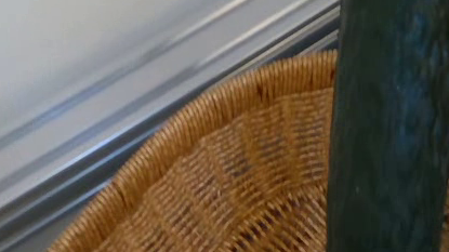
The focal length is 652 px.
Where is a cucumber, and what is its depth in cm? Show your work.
Pixel: (395, 169)
Edge pixels: (330, 177), (447, 186)
Apparent size = √((447 - 330)² + (186 - 177)²) = 117 px
Actual size ≈ 2.8 cm
Distance from the camera = focal length · actual size / apparent size = 652 · 2.8 / 117 = 15.6 cm
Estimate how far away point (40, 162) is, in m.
0.488
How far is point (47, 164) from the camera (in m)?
0.487
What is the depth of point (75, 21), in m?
0.483
